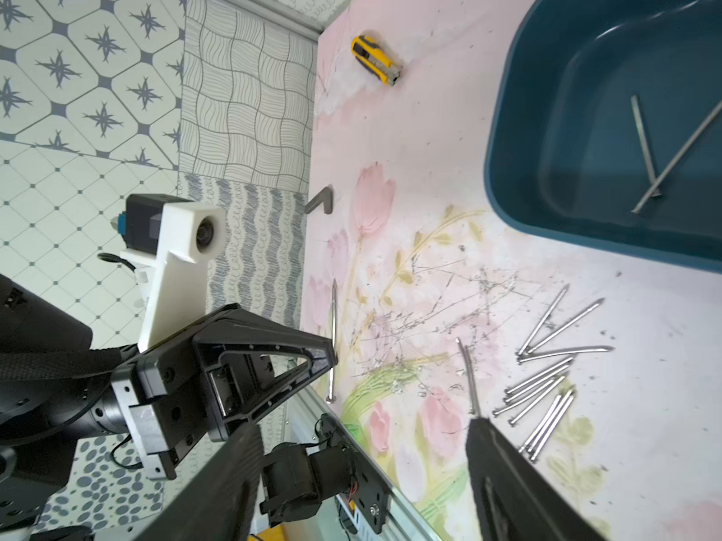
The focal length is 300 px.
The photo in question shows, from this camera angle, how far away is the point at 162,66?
54.9 centimetres

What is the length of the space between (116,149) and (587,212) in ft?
2.281

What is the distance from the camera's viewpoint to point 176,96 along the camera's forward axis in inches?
22.33

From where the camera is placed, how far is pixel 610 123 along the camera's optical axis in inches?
8.85

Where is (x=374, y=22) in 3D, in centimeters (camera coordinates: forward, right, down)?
(47.9, 2.2, -37.2)

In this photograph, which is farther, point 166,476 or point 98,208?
point 98,208

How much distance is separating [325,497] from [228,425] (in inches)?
14.74

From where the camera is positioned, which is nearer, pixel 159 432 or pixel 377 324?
pixel 159 432

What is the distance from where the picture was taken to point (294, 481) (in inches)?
17.50

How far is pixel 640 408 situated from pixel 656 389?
17mm

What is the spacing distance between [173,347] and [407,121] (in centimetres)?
37.8

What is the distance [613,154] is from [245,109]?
0.643m

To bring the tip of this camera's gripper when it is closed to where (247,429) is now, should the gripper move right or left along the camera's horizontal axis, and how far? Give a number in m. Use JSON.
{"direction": "left", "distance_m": 0.033}

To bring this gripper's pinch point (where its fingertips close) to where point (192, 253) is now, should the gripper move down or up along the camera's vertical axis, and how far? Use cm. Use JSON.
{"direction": "up", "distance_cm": 5.8}

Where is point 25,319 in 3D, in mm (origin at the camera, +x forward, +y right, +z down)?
(171, -188, 26)

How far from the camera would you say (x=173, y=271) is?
18.0cm

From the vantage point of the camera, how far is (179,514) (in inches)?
2.44

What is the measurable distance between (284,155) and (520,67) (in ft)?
1.846

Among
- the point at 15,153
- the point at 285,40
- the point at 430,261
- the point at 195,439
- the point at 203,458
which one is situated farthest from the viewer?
the point at 203,458

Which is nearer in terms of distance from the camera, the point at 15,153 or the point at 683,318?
the point at 683,318

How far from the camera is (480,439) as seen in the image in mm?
85

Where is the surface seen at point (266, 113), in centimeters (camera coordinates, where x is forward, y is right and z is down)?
(65.9, -20.6, -32.2)

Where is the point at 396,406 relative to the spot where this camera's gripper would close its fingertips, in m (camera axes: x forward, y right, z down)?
(0.333, 0.049, 0.129)

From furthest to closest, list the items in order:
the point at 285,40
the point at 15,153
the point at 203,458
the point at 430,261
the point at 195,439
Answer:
the point at 203,458 > the point at 285,40 > the point at 15,153 > the point at 430,261 > the point at 195,439

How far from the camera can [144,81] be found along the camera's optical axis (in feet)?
1.767

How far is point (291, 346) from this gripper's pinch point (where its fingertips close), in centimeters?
10.0

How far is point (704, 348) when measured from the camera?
0.621ft
